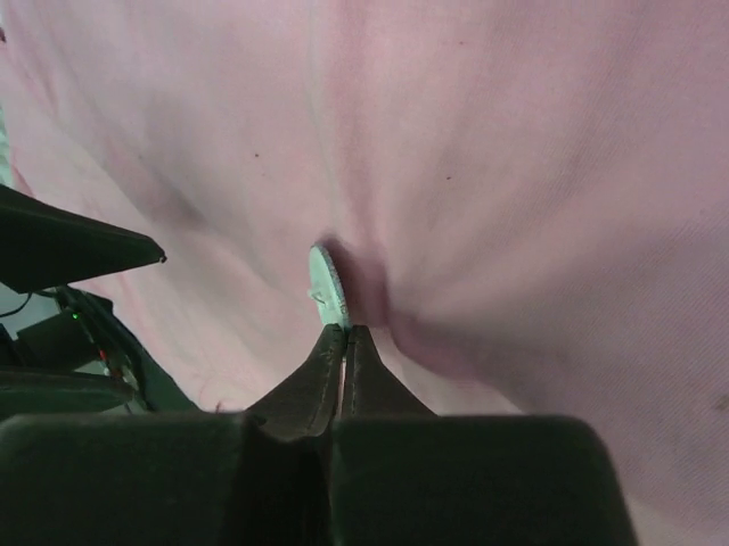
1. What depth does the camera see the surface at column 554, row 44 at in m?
0.088
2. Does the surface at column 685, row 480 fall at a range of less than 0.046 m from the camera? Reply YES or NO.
NO
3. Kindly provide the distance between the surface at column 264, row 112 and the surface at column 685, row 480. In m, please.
0.162
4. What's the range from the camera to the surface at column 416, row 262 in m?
0.137
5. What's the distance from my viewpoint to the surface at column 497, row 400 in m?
0.138
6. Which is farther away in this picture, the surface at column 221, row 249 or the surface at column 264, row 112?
surface at column 221, row 249
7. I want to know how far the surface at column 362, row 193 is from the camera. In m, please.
0.140
